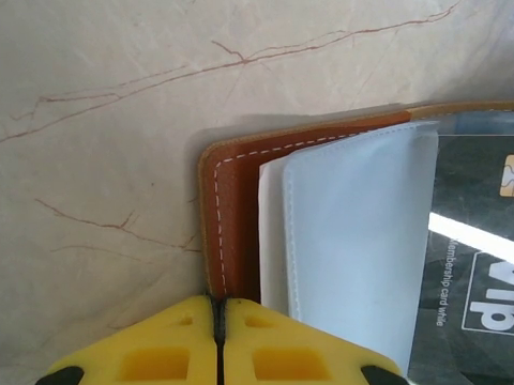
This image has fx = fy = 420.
Lining up the fingers on the wallet means moving them 2mm to the right and 35mm up.
Looking through the camera, the wallet is about 84mm away.
